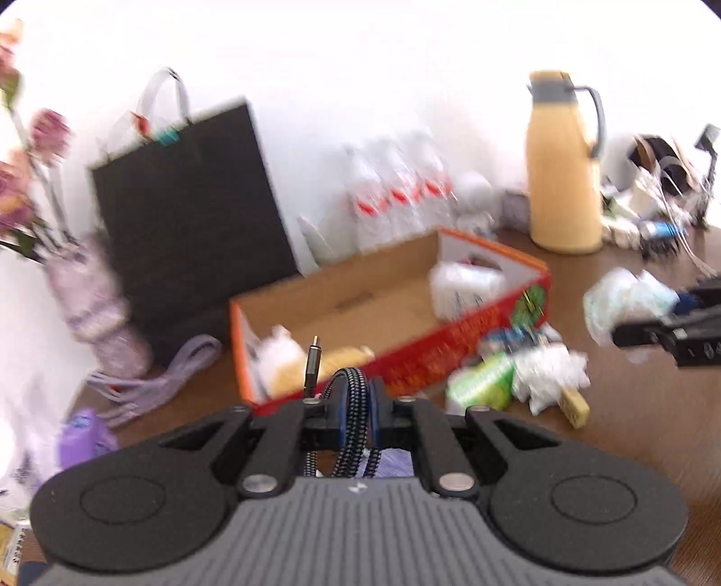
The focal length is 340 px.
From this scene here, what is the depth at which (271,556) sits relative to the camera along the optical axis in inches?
1.55

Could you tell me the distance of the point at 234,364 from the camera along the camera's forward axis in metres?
0.428

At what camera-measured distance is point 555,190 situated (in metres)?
0.459

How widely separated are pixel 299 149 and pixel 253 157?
0.462ft

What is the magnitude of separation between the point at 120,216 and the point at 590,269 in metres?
0.686

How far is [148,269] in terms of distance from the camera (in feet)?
1.316

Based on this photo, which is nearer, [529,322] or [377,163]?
[529,322]

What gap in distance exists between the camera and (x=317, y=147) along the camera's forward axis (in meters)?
0.512

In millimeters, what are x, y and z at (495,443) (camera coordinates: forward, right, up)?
(71, 33, -34)

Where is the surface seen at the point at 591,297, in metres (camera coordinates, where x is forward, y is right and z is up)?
(0.209, 0.175, 0.004)

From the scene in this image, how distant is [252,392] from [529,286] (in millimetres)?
282

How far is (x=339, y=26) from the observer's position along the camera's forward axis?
1.418 feet

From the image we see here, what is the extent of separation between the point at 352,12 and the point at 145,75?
0.366 m

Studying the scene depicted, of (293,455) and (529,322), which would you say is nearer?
(293,455)

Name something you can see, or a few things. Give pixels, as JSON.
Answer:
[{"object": "braided cable coil", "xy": [349, 392]}]

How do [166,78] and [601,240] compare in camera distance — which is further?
[601,240]

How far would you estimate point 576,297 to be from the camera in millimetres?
377

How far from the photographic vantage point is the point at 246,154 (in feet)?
1.256
